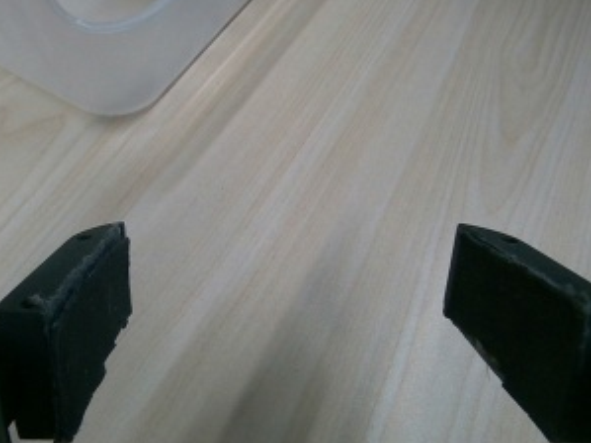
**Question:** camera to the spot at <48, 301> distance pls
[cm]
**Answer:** 5.9 cm

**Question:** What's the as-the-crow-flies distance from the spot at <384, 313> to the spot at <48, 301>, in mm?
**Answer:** 116 mm

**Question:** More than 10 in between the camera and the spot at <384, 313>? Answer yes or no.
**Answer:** no

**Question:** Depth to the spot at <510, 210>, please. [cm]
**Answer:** 18.4 cm

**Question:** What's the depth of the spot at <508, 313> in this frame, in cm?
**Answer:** 8.2 cm

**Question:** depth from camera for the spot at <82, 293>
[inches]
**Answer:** 2.6 in

